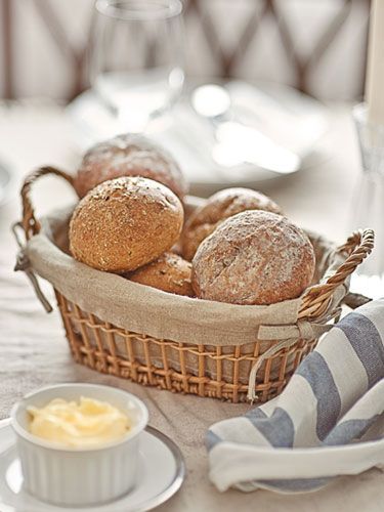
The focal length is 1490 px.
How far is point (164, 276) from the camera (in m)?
1.138
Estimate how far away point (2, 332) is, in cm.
125.4
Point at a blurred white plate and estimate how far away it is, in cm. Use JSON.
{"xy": [199, 131], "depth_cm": 167.7}
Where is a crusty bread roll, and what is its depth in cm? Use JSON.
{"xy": [253, 260], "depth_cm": 109.5}
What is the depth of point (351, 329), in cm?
109.8
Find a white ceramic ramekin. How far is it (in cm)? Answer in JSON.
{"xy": [79, 463], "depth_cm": 97.0}
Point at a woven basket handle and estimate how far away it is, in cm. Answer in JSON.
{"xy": [340, 275], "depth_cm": 107.4}
